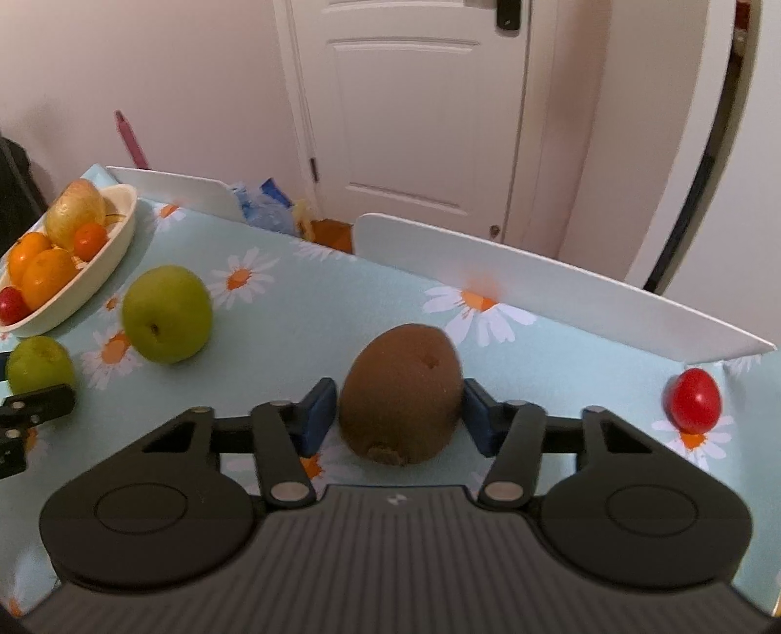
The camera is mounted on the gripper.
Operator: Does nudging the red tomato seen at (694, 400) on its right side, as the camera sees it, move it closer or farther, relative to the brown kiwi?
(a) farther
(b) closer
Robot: b
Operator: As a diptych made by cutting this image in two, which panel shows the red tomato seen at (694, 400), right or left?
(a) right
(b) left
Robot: a
